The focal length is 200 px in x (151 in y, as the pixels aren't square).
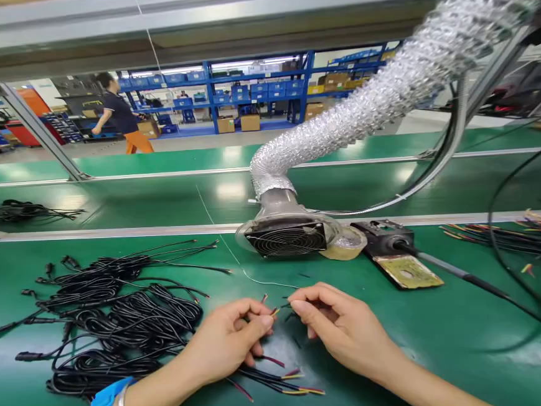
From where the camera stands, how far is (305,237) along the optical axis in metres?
0.338

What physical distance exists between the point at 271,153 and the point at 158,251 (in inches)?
14.12

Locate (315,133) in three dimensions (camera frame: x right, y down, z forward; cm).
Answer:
(6.7, -14.3, 32.6)

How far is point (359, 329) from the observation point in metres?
0.219

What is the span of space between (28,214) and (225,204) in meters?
0.728

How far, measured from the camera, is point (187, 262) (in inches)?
14.83

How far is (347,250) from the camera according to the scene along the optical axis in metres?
0.400

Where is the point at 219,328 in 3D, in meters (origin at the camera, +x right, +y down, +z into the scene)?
(-0.059, 0.191, 0.214)

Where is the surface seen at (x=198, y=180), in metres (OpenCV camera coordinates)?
(-0.319, -0.133, 0.831)

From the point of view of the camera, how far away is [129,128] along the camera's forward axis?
2.034 metres

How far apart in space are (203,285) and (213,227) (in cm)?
18.7

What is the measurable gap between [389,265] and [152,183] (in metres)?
0.815

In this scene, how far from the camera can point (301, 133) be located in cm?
34.1

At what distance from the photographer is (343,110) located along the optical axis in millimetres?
300

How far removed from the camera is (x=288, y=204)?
16.09 inches

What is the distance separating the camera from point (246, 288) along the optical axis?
1.125 ft
